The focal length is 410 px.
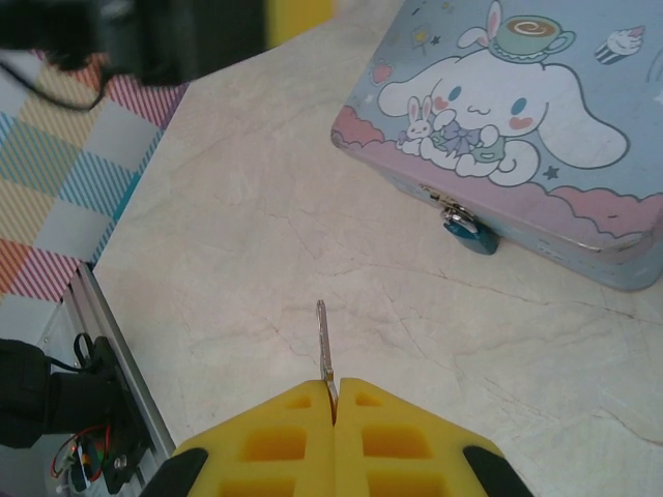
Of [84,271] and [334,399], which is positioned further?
[84,271]

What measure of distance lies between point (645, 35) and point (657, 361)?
13.5 centimetres

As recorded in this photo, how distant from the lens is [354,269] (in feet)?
0.996

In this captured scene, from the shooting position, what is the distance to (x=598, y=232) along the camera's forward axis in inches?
5.57

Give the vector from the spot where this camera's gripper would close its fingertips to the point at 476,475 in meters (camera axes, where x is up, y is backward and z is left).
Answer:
(0.004, 0.037, -0.019)

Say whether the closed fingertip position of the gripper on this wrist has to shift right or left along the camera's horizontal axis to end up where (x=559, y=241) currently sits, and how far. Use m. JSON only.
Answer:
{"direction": "right", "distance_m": 0.089}

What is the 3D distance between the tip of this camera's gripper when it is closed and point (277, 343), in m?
0.246

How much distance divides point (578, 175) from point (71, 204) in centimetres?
71.2

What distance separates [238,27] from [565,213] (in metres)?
0.139

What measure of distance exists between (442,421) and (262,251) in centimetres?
32.1

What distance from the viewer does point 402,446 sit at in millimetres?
73

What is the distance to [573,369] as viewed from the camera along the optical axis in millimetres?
197

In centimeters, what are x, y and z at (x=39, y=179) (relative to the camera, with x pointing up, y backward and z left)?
(10.6, -61.0, 43.4)

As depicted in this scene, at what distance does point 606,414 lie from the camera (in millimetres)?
184

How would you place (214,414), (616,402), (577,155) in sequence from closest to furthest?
(577,155) < (616,402) < (214,414)

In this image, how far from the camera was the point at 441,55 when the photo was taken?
0.698ft

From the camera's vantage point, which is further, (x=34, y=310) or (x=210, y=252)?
(x=34, y=310)

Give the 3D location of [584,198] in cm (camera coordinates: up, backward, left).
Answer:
(1.9, -14.8, -9.4)

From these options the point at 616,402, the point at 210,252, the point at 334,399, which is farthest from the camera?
the point at 210,252

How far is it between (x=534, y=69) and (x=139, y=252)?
1.705 feet

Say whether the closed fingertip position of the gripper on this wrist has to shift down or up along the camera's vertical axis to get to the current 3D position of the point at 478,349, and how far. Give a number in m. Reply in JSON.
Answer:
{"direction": "down", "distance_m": 0.021}

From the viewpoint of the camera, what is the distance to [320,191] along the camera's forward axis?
13.97 inches

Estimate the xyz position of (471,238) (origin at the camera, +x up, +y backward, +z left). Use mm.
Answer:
(6, -225, -81)

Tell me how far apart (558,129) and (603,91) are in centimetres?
2.0

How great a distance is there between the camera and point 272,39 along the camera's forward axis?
155 millimetres

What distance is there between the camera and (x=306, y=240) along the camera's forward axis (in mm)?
347
